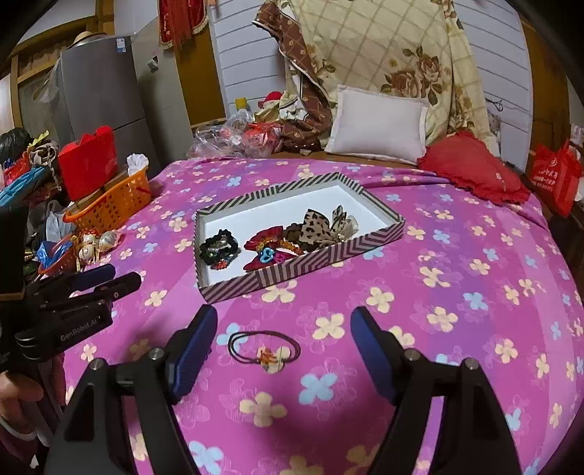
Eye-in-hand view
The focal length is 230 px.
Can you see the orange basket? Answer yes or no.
Yes
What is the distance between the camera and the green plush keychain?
Not found
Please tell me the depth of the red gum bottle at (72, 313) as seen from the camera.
Red gum bottle not found
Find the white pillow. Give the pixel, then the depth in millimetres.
(380, 124), 718 millimetres
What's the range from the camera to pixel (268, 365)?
213 millimetres
